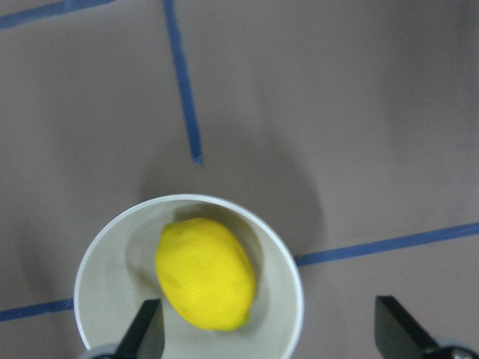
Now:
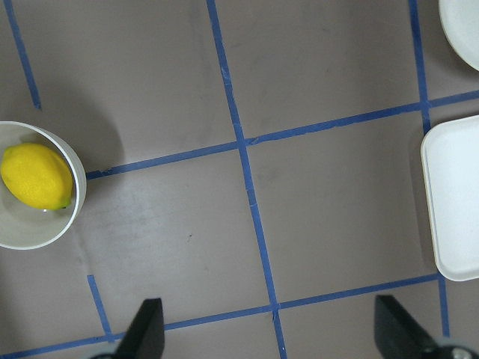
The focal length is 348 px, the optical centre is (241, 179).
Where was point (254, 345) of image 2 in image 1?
out of view
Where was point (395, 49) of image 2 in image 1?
out of view
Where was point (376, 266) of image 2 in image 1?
out of view
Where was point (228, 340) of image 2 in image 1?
out of view
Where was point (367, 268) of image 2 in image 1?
out of view
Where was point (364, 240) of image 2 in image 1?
out of view
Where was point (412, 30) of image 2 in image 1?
out of view
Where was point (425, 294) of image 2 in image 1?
out of view
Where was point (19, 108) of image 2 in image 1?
[169, 161]
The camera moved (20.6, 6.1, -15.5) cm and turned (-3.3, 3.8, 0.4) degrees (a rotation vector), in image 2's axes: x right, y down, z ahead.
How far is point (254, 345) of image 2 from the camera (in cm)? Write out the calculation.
Same point in image 1: out of view, so can't triangulate
Depth by eye ≈ 51.5 cm
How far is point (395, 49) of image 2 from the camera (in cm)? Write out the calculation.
Same point in image 1: out of view, so can't triangulate
Depth by eye ≈ 43.0 cm
